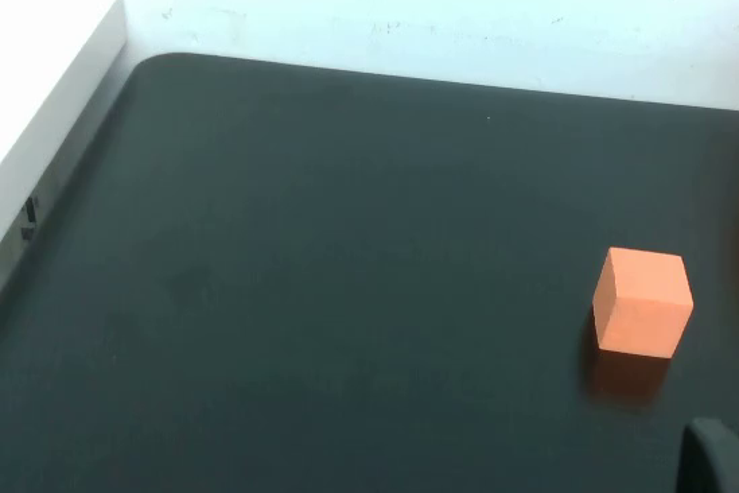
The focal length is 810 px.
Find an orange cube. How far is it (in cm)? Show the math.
Position in the image: (641, 302)
Opposite edges: (637, 353), (649, 252)
Size in the image = √((649 - 637)² + (353 - 252)²) = 102 px
Physical size ≈ 5.0 cm
Depth = focal length × physical size / size in the image = 810 × 5.0 / 102 = 39.7 cm
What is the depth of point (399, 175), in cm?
51.0
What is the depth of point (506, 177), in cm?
52.0
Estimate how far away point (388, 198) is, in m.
0.489
